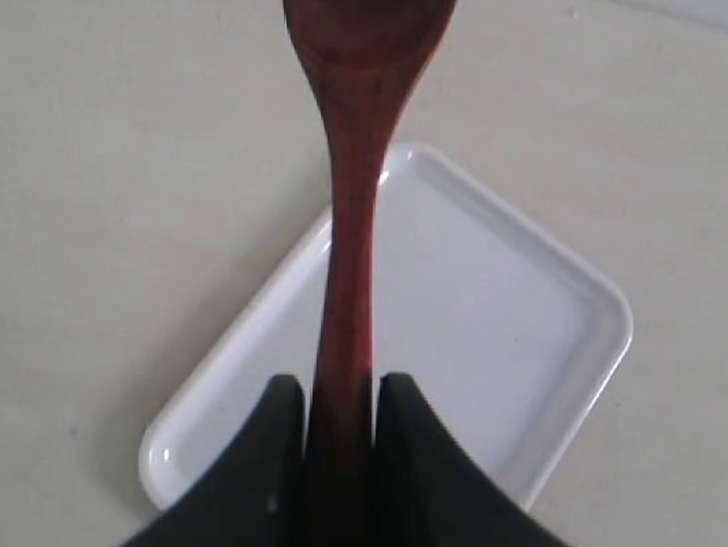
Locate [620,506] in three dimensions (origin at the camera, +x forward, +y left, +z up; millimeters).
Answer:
(403, -147, -133)

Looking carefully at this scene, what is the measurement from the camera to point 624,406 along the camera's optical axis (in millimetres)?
413

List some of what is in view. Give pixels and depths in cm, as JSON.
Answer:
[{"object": "wooden spoon", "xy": [355, 218], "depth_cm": 11.6}, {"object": "white tray", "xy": [498, 314], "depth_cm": 40.9}]

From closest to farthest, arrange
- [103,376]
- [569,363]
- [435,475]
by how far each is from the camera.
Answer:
[435,475]
[103,376]
[569,363]

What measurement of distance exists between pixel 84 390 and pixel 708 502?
36.2 cm

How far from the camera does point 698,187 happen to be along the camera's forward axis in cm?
44.5

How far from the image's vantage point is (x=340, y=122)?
123 mm

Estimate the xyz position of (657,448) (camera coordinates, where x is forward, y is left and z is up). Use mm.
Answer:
(412, -172, -103)

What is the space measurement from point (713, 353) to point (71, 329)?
379mm

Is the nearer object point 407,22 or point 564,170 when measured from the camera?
point 407,22

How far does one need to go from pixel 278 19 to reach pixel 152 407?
244 millimetres

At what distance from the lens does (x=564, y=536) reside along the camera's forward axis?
0.395 metres

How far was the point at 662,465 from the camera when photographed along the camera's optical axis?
0.411 m

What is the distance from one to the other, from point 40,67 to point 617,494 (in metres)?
0.416

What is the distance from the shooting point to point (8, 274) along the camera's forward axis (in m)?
0.367

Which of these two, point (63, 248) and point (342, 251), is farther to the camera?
point (63, 248)

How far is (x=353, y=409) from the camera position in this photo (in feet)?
0.335

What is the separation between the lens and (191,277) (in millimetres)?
383
